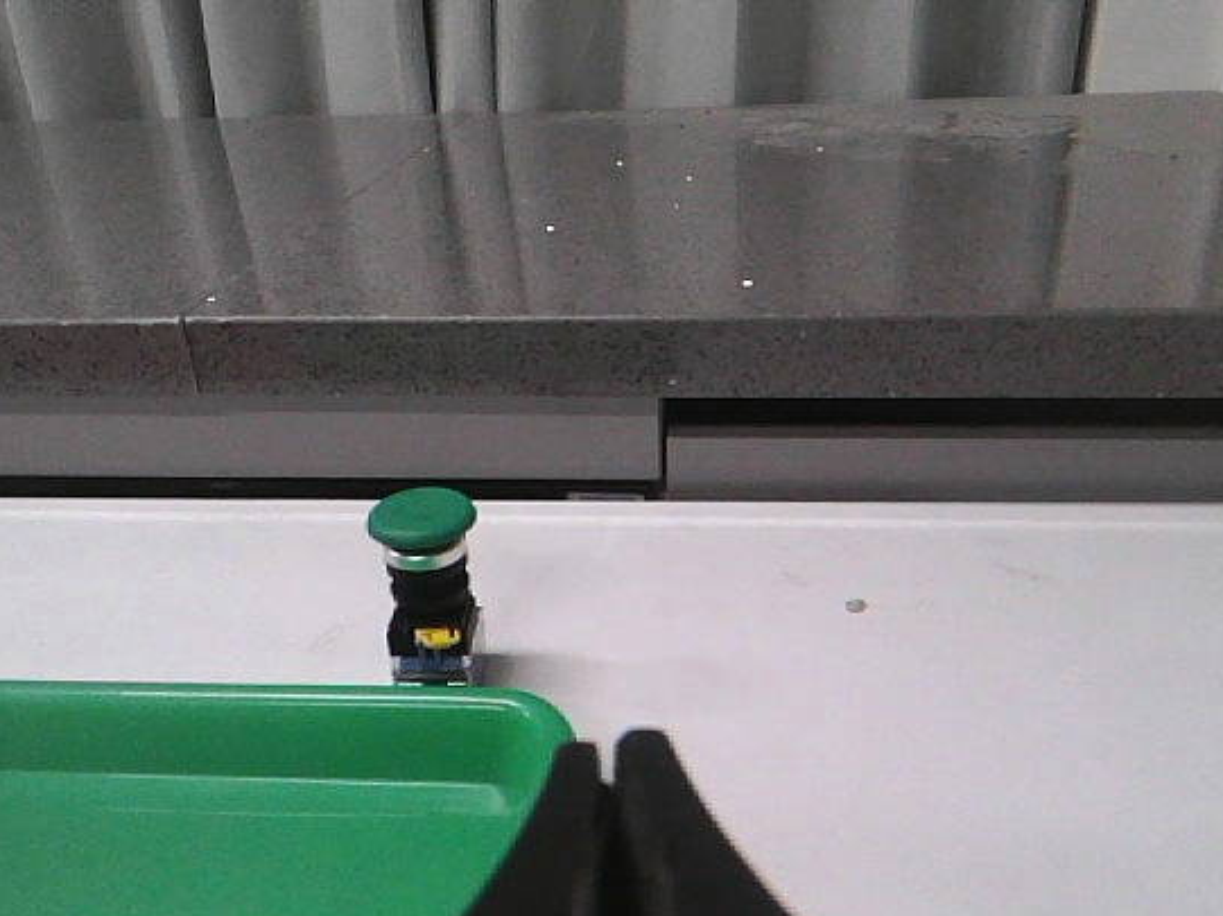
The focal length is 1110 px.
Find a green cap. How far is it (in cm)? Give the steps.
Location: (423, 519)
Opposite edges: (367, 524), (475, 515)
Size in the image = sqrt((475 - 367)^2 + (524 - 515)^2) = 108 px
Real size ≈ 3.8 cm
Depth = focal length * real size / size in the image = 1110 * 3.8 / 108 = 39.1 cm
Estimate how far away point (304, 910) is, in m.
0.333
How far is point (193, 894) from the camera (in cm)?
34.0
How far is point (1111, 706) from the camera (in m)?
0.404
